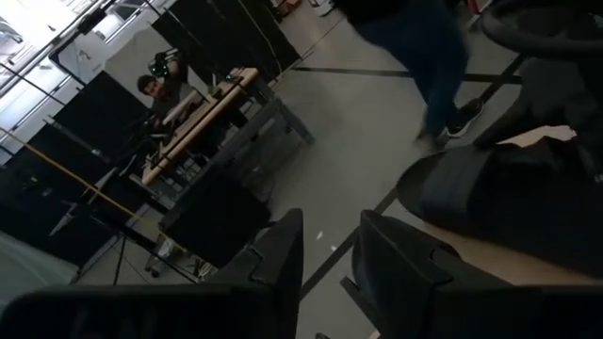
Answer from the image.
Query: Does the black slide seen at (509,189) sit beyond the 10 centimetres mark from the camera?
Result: yep
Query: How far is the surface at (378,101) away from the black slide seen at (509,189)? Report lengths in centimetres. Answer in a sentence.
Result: The surface at (378,101) and the black slide seen at (509,189) are 238.1 centimetres apart.
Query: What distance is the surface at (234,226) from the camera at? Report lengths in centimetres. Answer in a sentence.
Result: The surface at (234,226) lies at roughly 224.8 centimetres from the camera.
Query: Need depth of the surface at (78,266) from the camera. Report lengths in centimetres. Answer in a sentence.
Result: The surface at (78,266) appears at a camera distance of 399.6 centimetres.
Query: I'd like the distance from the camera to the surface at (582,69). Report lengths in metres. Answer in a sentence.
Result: The distance between the lens and the surface at (582,69) is 0.172 metres.
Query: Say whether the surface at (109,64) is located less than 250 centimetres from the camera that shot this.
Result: nope
